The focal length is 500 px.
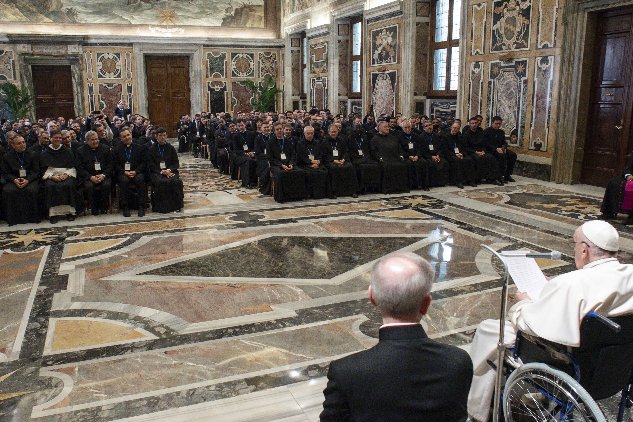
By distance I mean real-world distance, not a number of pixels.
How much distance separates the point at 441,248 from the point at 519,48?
20.1 ft

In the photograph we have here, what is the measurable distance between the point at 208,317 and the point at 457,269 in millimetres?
2594

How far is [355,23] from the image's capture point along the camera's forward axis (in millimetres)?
16543

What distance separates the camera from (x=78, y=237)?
6.49m

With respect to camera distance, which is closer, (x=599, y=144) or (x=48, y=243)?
(x=48, y=243)

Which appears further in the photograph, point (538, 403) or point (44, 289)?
point (44, 289)

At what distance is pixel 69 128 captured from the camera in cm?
1079

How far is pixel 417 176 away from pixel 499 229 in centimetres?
313

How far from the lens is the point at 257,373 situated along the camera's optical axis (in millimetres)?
3267

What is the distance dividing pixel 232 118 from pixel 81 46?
6.40 meters

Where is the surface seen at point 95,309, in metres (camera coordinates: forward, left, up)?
(4.26, 1.90, -0.85)

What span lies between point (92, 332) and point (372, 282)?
309cm

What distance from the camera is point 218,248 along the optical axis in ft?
19.6

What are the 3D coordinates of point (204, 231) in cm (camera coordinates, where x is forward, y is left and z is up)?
(677, 153, -28)

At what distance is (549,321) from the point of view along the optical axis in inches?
85.2

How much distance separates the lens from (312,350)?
3560mm

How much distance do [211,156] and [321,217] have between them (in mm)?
6961

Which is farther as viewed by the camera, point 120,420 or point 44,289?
point 44,289

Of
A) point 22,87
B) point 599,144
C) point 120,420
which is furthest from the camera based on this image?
point 22,87

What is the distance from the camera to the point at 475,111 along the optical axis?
1130 cm

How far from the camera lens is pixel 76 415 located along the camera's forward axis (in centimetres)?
284

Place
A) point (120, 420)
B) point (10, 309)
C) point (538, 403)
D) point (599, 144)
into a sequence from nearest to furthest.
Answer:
1. point (538, 403)
2. point (120, 420)
3. point (10, 309)
4. point (599, 144)

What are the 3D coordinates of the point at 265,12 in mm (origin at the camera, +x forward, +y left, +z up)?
(21187, 2217, 8552)
